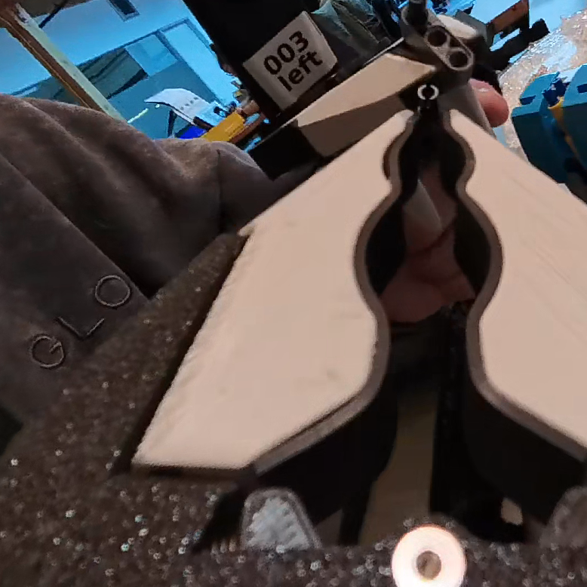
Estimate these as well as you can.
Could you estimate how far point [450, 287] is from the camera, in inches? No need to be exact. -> 10
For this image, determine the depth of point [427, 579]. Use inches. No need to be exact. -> 2
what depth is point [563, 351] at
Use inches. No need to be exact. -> 3
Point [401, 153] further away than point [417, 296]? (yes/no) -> No
